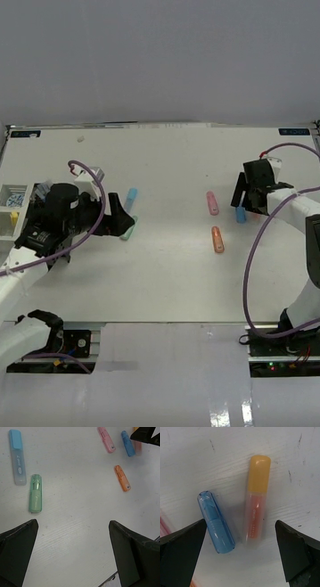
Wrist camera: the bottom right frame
the yellow cap near [259, 473] left/right of gripper ... right
gripper advance to level with the yellow cap near [259, 473] (inches) ... 1.7
the blue marker near [216, 527] fingertip range (inches) ... 1.4
